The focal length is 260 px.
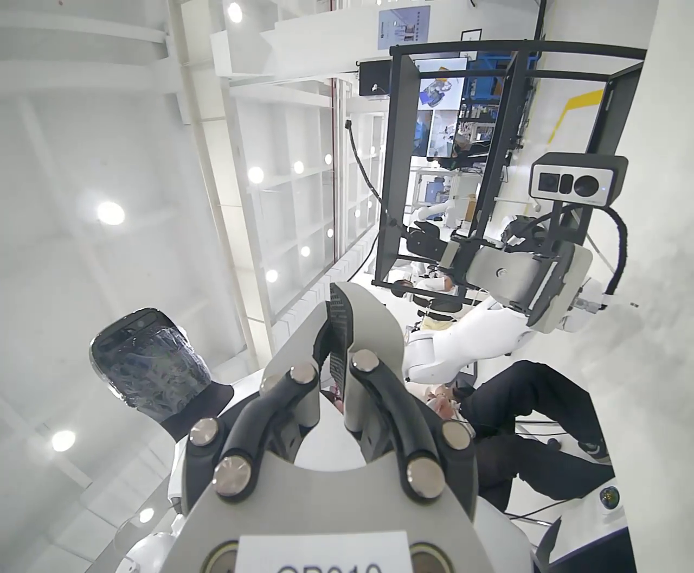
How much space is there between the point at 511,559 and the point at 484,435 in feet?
2.05

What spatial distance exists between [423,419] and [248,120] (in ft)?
12.32

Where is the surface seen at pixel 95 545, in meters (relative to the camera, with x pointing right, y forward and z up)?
(-2.549, 2.400, -2.762)

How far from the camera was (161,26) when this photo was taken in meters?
2.24

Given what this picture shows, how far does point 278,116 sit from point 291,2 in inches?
54.80

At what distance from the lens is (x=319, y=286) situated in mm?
4371

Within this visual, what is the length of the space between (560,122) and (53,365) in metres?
4.88

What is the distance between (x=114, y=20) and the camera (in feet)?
6.21

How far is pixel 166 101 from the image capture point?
8.031 ft

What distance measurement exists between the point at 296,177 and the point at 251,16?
1.90m

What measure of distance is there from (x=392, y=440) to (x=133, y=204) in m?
3.11

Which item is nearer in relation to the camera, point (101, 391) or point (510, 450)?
point (510, 450)

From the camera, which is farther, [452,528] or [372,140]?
[372,140]

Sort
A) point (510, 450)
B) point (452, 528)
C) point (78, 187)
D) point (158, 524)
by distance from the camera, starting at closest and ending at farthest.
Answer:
point (452, 528), point (510, 450), point (78, 187), point (158, 524)

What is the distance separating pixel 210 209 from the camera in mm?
3022

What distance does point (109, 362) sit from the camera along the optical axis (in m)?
0.43

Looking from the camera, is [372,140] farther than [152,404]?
Yes

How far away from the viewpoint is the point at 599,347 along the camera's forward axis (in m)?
0.33

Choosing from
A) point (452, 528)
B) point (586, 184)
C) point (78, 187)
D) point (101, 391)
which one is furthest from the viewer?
point (101, 391)

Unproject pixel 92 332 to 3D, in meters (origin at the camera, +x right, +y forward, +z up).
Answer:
(-2.236, 2.300, -0.449)

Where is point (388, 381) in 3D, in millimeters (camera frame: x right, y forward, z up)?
(15, 75, -29)

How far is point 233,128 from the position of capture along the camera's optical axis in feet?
8.51

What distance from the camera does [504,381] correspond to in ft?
2.91
